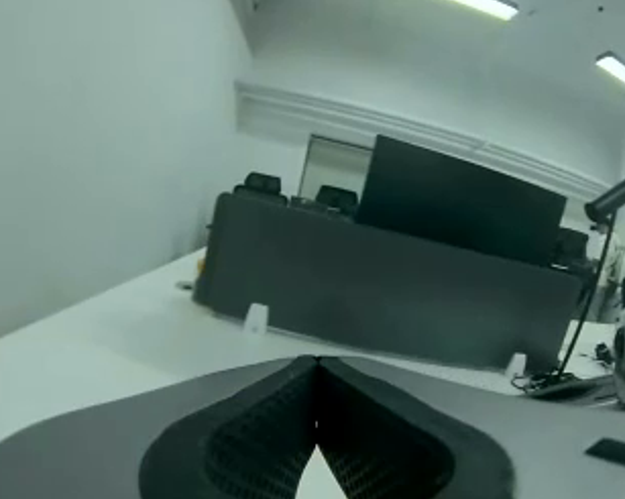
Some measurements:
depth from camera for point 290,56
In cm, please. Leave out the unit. 310.2
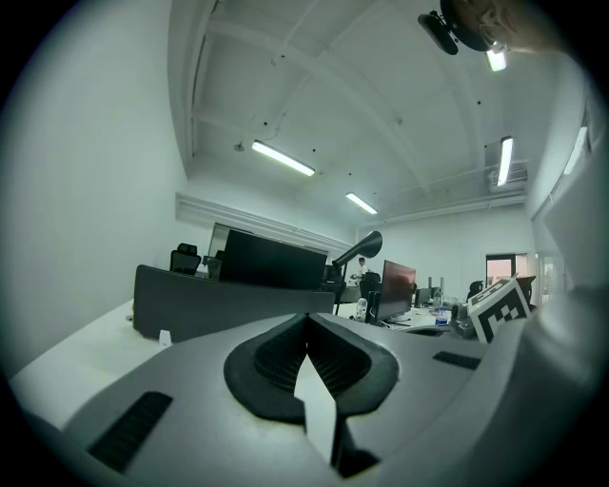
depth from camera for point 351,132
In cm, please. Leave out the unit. 214.5
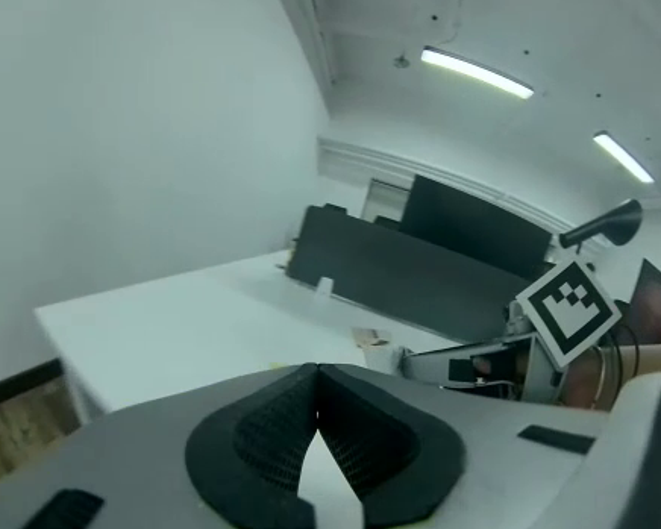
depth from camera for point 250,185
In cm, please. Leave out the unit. 184.0
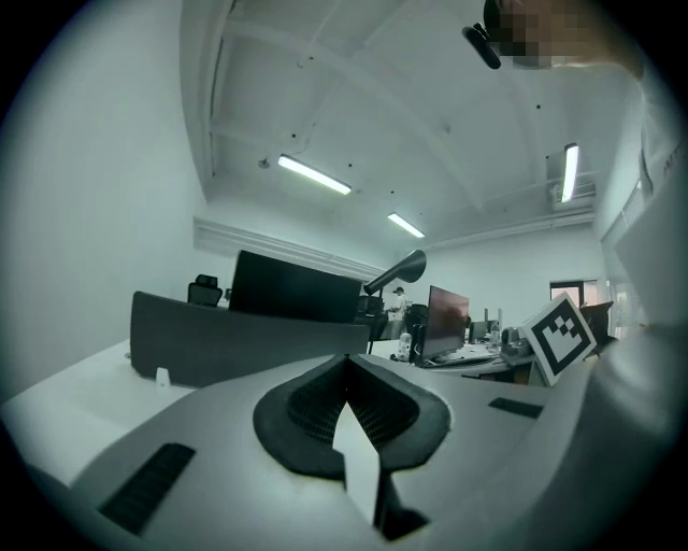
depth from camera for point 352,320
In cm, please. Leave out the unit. 83.8
